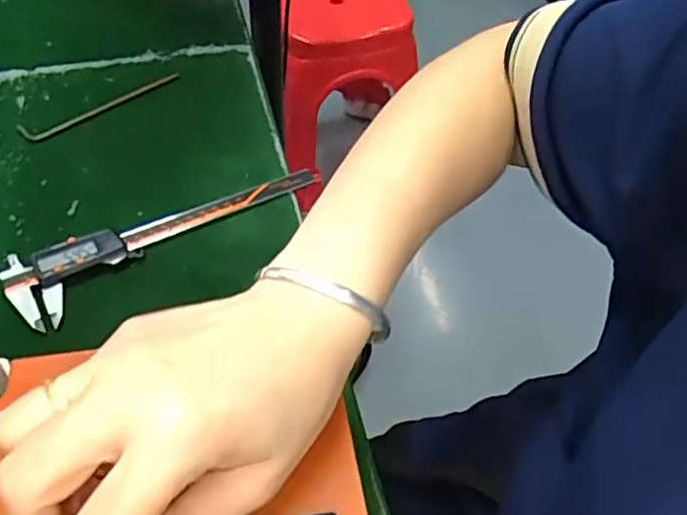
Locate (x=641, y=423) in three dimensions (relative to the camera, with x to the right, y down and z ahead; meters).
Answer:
(0.104, 0.058, 0.226)

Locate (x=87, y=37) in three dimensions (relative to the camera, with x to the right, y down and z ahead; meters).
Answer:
(-0.266, -0.229, 0.642)

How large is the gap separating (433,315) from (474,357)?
0.323ft

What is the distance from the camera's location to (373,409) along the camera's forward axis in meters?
1.007

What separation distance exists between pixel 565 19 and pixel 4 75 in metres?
0.499

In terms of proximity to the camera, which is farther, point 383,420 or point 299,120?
point 299,120

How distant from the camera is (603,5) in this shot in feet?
1.002

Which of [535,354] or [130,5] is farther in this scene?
[535,354]

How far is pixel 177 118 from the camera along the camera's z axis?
1.790 ft

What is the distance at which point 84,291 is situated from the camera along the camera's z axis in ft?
1.350

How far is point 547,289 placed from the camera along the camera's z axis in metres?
0.921

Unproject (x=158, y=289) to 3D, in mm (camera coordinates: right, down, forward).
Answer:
(-127, 22, 426)

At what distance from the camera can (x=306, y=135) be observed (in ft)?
4.358

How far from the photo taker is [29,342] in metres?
0.386

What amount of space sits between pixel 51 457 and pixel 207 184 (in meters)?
0.344

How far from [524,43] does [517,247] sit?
0.600 metres

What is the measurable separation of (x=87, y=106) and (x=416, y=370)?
2.096ft

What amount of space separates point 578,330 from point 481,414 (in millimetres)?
505

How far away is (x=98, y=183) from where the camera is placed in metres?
0.488

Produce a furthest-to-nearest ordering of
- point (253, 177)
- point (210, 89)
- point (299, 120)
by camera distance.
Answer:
point (299, 120), point (210, 89), point (253, 177)

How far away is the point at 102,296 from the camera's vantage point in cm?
41.4

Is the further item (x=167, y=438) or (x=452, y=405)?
(x=452, y=405)

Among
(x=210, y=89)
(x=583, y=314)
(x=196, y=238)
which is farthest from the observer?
(x=583, y=314)
